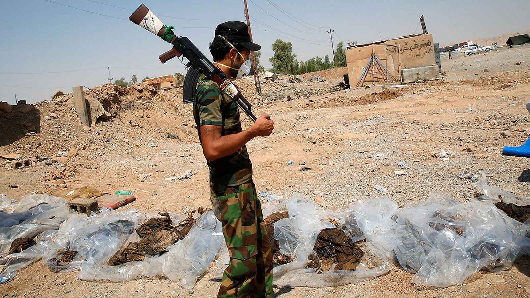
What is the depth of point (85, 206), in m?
4.191
